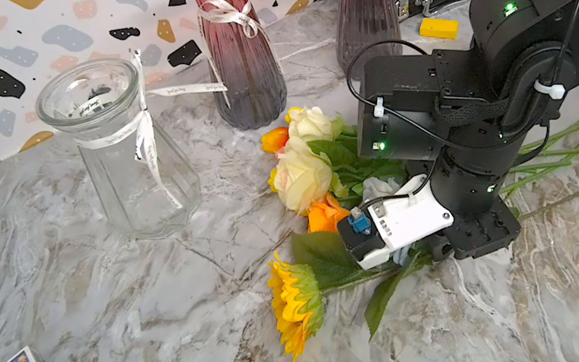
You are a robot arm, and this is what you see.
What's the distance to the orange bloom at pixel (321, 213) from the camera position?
roughly 44.2 centimeters
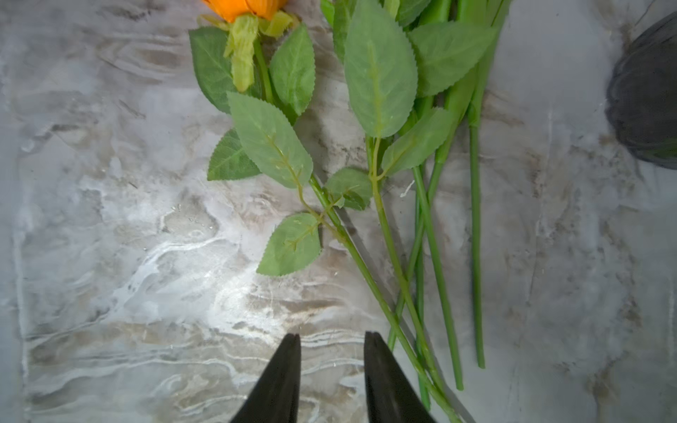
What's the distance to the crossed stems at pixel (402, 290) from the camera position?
roughly 16.4 centimeters
